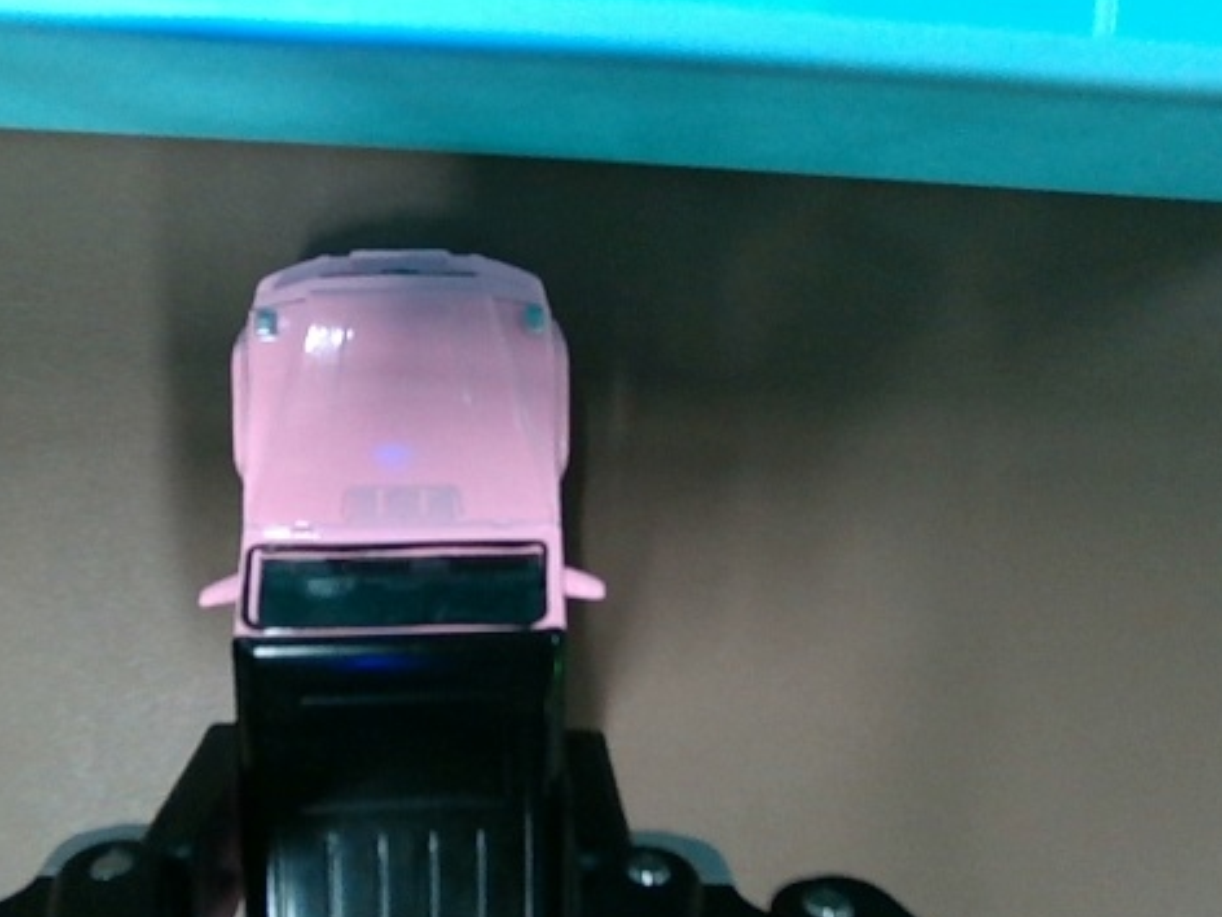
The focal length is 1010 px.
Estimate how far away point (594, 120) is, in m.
0.136
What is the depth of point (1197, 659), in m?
0.188
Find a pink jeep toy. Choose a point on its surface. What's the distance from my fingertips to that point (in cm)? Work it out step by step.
Where the fingertips would meet: pixel (411, 783), depth ≈ 16.4 cm
Pink jeep toy: pixel (399, 376), depth ≈ 14.5 cm
Ahead = object depth − fingertip depth = 14.5 − 16.4 = -1.9 cm
Right of the fingertips ≈ 0.0 cm
Down from the fingertips ≈ -6.6 cm
Total distance = √(ahead² + right² + down²) = √((-1.9)² + 0.0² + (-6.6)²) = 6.9 cm
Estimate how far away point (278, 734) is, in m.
0.132
